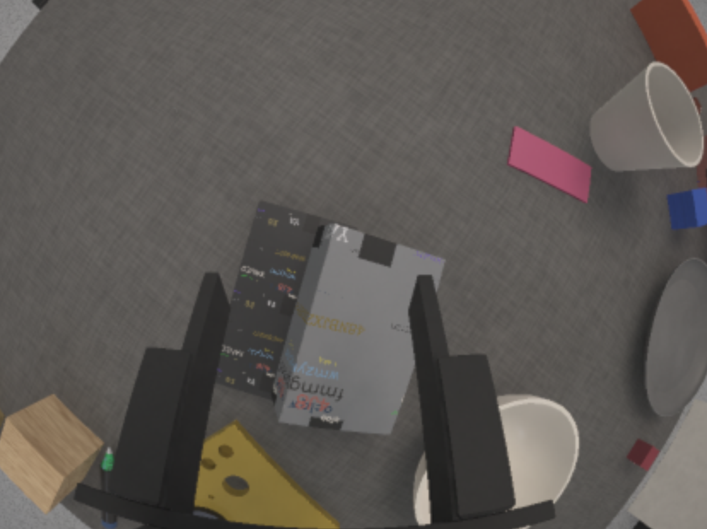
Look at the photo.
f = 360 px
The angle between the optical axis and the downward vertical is 6 deg.
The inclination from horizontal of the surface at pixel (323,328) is 13 deg.
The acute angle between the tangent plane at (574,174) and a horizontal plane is 0 deg.
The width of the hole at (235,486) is 0.02 m.
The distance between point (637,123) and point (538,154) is 0.09 m.
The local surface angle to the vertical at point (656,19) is 0 deg.
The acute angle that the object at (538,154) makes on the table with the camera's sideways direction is 18 deg.
